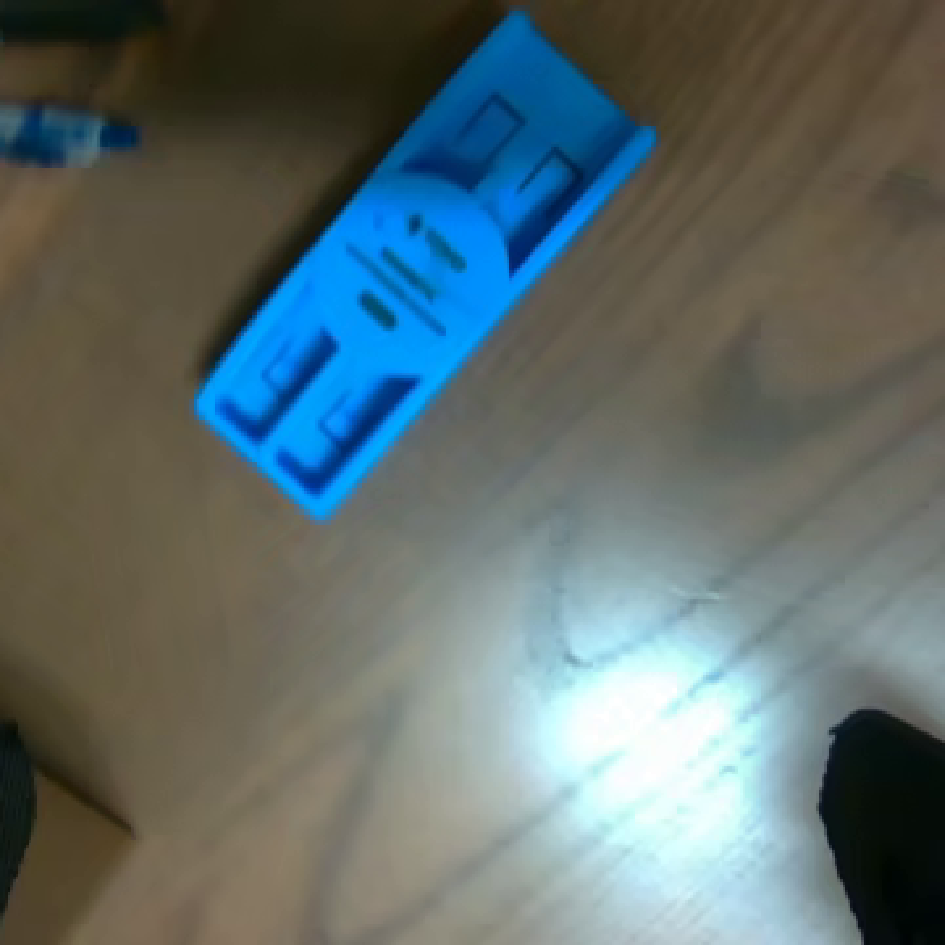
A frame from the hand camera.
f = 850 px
Q: Looking at the blue eraser, how wide is it?
[A] 3.1cm
[B] 8.1cm
[C] 5.0cm
A: [C] 5.0cm
Q: What's the camera's distance to the blue eraser?
[A] 12.0cm
[B] 47.3cm
[C] 23.8cm
[D] 94.2cm
A: [C] 23.8cm
Q: How big is the blue eraser along its longest side?
[A] 33.2cm
[B] 21.8cm
[C] 14.3cm
A: [C] 14.3cm
